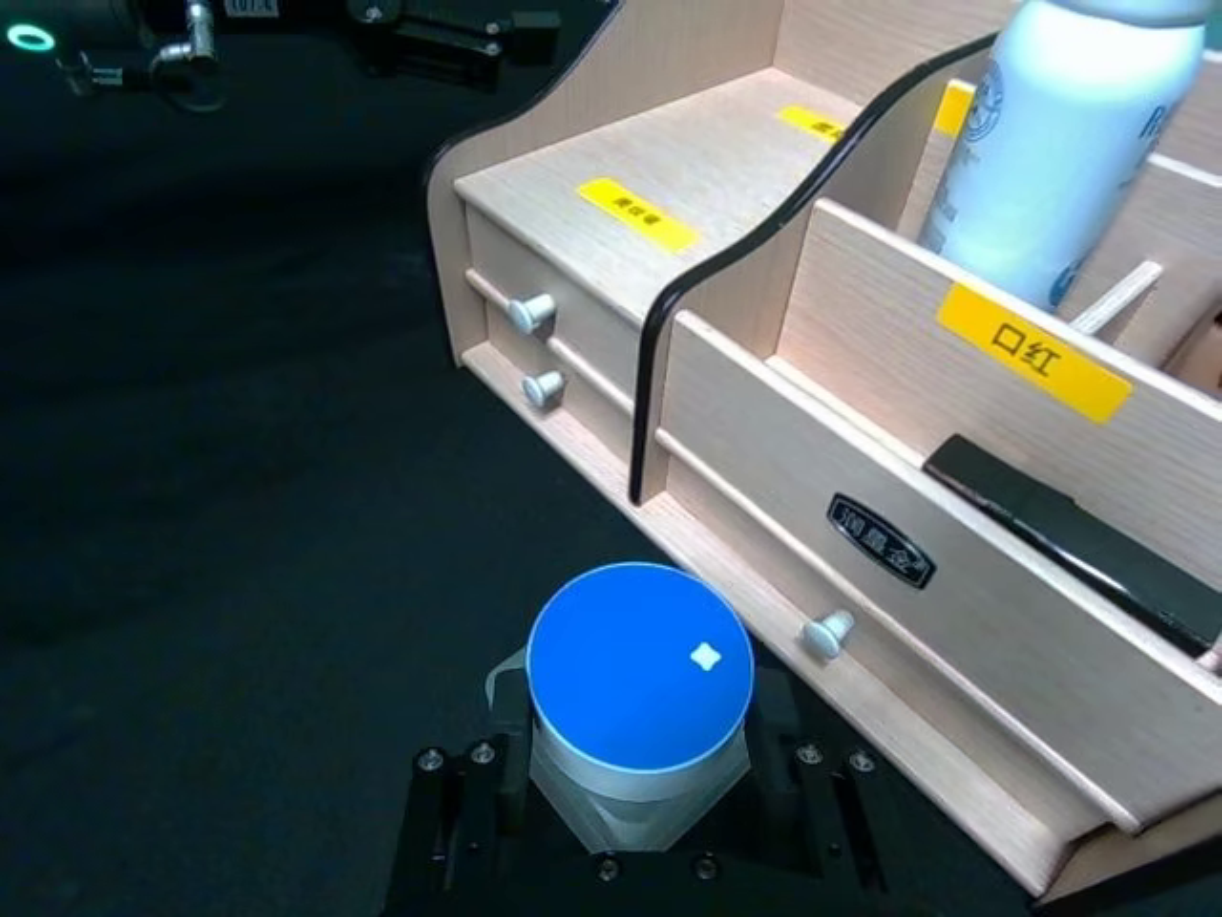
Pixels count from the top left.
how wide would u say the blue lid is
5.4 cm

